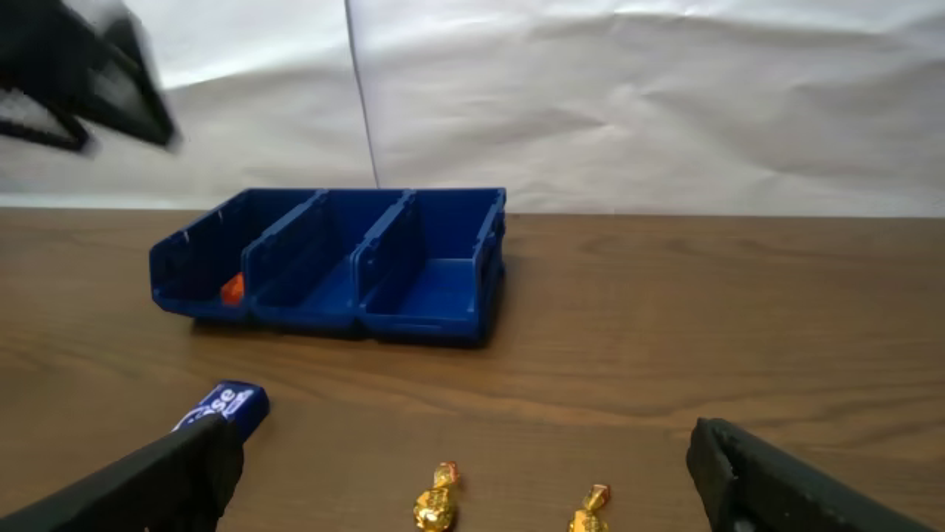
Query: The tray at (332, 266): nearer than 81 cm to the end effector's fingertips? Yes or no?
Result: yes
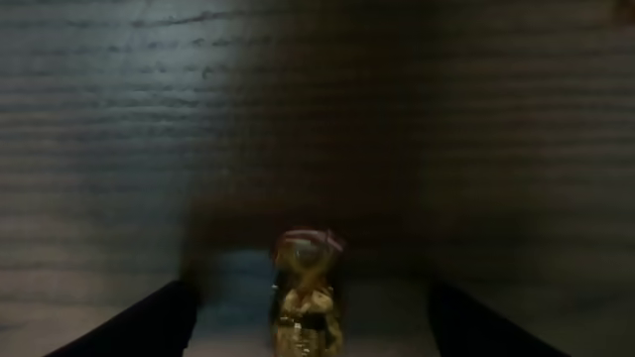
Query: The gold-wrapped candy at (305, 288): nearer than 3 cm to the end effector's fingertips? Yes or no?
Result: yes
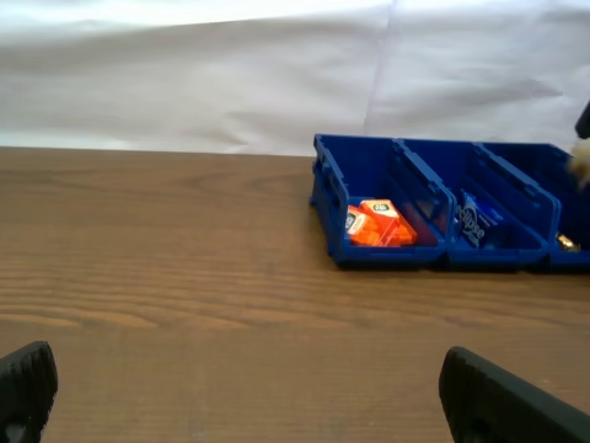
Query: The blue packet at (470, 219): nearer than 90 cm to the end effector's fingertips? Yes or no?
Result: yes
